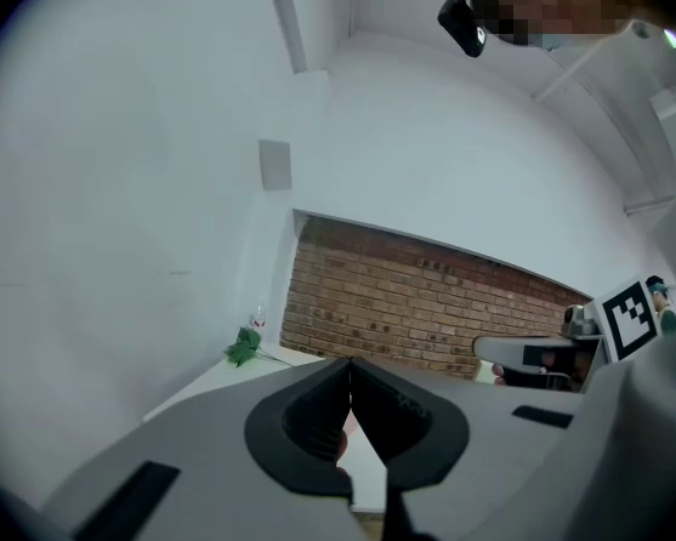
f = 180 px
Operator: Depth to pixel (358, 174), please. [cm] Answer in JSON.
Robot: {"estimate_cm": 84.6}
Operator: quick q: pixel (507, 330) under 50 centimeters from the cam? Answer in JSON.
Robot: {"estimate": false}
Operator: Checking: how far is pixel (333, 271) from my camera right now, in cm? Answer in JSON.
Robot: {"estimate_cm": 102.5}
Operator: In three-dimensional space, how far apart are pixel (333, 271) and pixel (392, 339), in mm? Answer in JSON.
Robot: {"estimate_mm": 528}
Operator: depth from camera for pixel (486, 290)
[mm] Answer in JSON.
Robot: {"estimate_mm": 971}
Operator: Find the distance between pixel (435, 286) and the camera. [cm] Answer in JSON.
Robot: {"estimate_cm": 99.0}
